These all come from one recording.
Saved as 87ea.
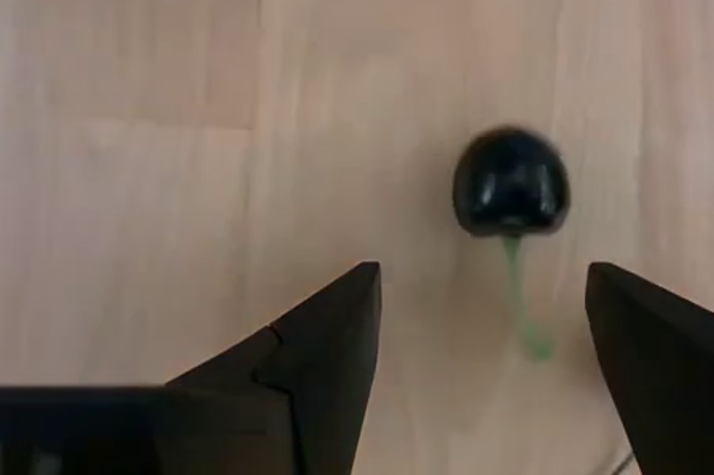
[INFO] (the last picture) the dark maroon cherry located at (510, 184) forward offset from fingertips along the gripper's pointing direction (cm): 0.6
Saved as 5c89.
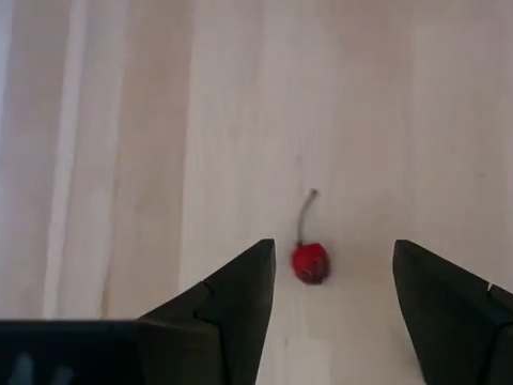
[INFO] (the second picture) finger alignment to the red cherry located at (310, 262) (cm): left by 0.8 / down by 4.2
